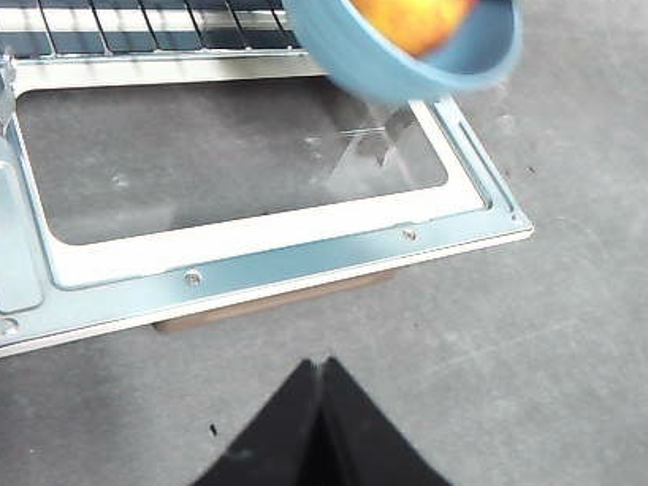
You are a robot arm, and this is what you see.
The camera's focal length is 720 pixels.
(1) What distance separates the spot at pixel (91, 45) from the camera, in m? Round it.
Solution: About 0.37 metres
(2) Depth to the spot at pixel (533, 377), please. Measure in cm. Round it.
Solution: About 42 centimetres
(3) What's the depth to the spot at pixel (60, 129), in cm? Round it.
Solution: About 38 centimetres
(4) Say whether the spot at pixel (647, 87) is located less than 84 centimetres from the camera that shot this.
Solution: Yep
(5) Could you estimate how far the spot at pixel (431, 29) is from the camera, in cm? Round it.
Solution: About 34 centimetres
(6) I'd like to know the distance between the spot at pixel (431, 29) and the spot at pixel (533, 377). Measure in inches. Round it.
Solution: About 8 inches
